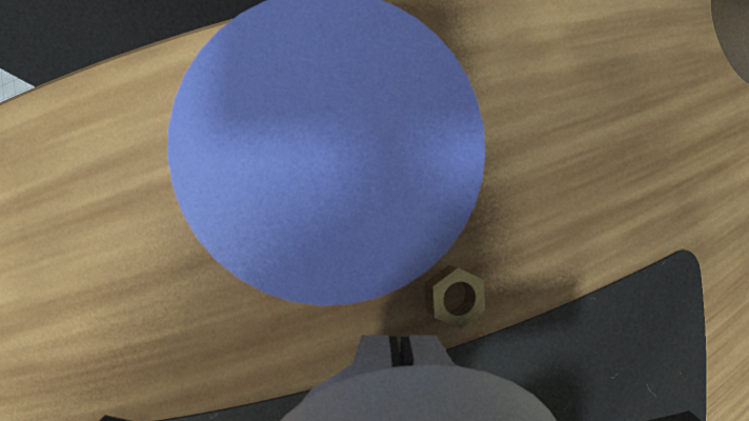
[request] image from the wrist: is it up or down to get on the nut
[reply] up
[request] Work out how far the cylinder is from the camera's viewpoint. (Unit: cm) Digits only.
[reply] 8.6
[request] Looking down the gripper's axis, how far ahead of the tips is the nut in cm? Digits only.
[reply] 1.1
[request] how far left-right is the cylinder relative to the hand
(Unit: cm) Digits only. Count left as positive.
[reply] 1.6
[request] teleop check: sideways distance from claw to pixel <153, 101> in cm? Digits only. Positive means left.
[reply] 7.3
[request] how far sideways is the nut from the tool tip
(Unit: cm) Digits only. Positive means left.
[reply] -2.2
[request] Tell me the distance between the camera and pixel <153, 101>. (Unit: cm) Digits only.
[reply] 12.8
